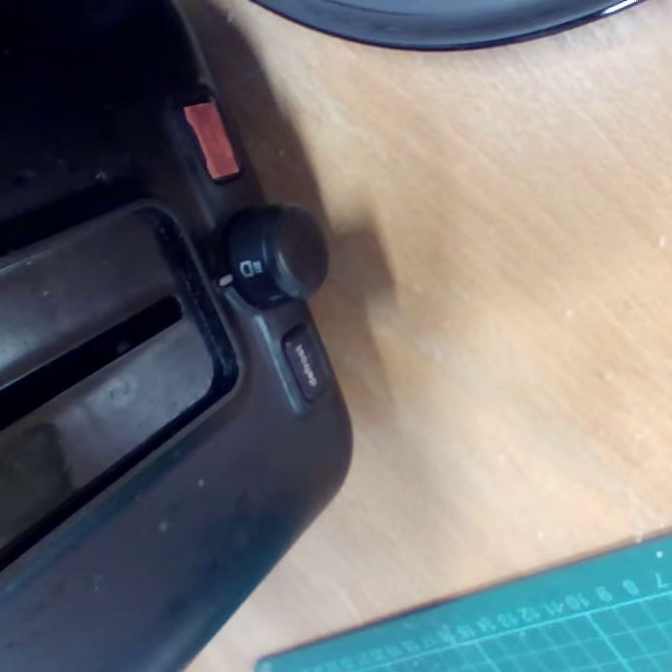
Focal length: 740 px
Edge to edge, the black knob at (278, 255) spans 4 centimeters.
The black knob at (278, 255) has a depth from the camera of 26 centimeters.
